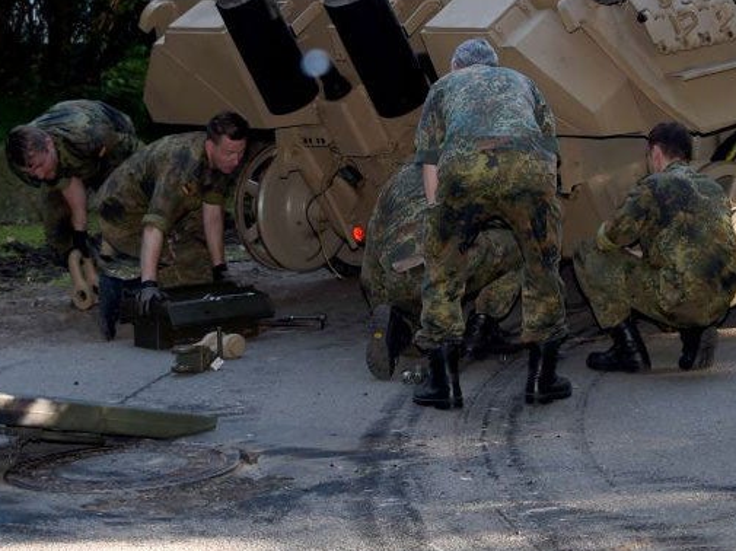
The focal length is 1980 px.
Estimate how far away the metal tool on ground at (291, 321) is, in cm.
1054.7
